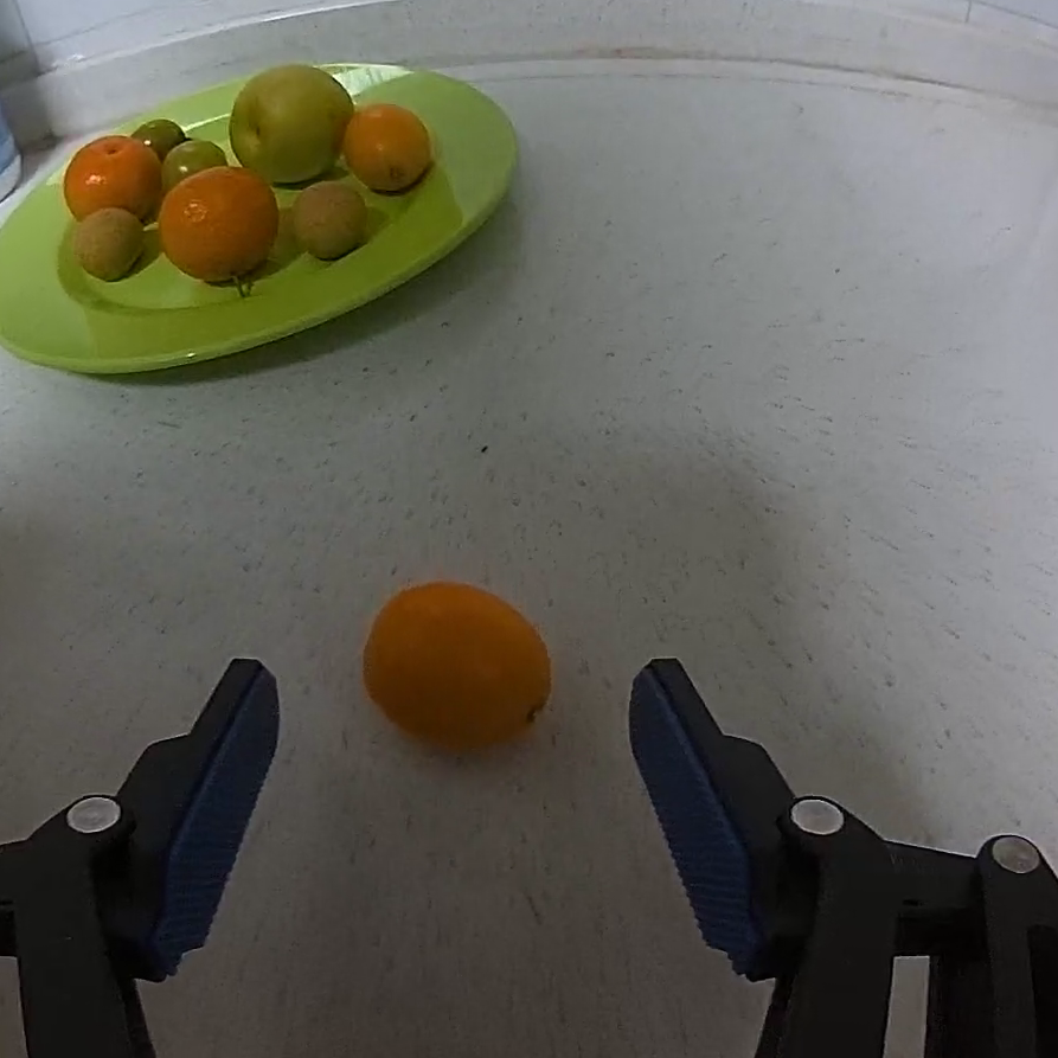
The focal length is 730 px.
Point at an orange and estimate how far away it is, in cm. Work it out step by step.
Position in the image: (453, 662)
Endpoints: (372, 624), (542, 709)
Size in pixels = √((542 − 372)² + (709 − 624)²) = 190 px
Actual size ≈ 3.5 cm
Depth = focal length × actual size / size in pixels = 730 × 3.5 / 190 = 13.4 cm
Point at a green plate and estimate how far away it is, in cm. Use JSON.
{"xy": [44, 309], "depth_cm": 22.7}
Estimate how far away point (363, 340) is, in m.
0.22
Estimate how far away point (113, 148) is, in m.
0.25
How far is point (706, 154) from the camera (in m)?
0.28
